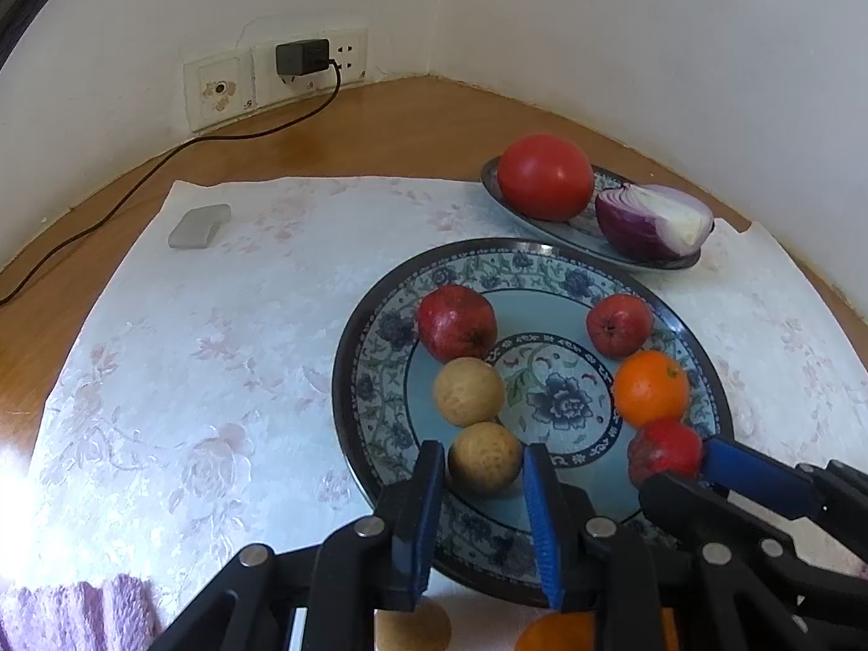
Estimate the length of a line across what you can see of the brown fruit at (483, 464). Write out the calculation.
Actual size ≈ 2.4 cm
Edges: (481, 494), (488, 421)
Size in the image = √((488 - 481)² + (494 - 421)²) = 73 px
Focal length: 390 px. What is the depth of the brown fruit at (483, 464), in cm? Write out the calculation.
Depth = focal length × actual size / size in the image = 390 × 2.4 / 73 = 12.8 cm
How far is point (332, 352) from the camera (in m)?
0.159
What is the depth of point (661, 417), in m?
0.138
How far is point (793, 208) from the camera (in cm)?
35.2
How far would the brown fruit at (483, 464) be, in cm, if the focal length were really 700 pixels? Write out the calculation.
Depth = focal length × actual size / size in the image = 700 × 2.4 / 73 = 23.0 cm
